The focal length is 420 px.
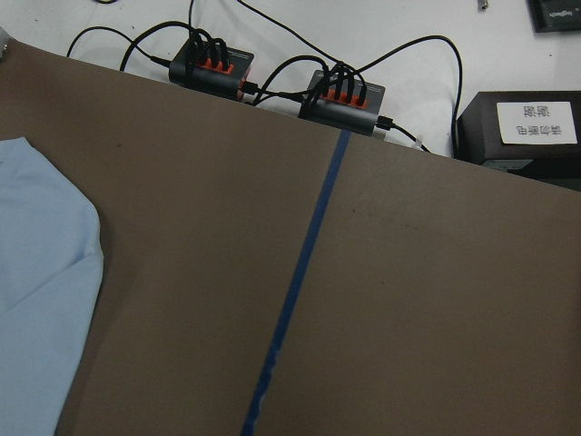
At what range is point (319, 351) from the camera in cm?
37.3

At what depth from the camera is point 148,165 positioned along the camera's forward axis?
0.421m

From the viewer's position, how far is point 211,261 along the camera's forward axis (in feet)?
1.299

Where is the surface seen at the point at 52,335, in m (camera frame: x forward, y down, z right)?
(0.384, 0.109, -0.219)

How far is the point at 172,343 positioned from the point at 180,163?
0.570 feet

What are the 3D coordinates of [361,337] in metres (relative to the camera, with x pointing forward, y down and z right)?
(0.375, 0.108, 0.063)

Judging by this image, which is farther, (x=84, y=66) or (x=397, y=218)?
(x=84, y=66)

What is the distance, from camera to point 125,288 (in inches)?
15.45

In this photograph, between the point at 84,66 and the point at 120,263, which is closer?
the point at 120,263

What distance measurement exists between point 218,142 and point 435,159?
0.710 feet

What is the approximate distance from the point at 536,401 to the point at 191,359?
0.991ft

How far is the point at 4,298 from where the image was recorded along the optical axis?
39.4 centimetres

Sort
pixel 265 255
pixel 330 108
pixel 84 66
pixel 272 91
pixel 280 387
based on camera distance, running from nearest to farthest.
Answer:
pixel 280 387 → pixel 265 255 → pixel 84 66 → pixel 330 108 → pixel 272 91

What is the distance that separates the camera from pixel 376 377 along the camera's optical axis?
366 millimetres

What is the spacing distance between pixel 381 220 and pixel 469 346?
13.5 centimetres

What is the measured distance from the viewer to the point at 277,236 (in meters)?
0.399

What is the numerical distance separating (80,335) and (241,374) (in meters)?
0.152

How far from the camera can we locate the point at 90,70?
448 millimetres

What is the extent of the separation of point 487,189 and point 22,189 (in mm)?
459

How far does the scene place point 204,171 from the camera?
41.8 cm

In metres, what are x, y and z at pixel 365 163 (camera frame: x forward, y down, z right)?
(0.414, -0.052, 0.073)

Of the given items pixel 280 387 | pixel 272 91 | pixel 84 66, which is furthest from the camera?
pixel 272 91
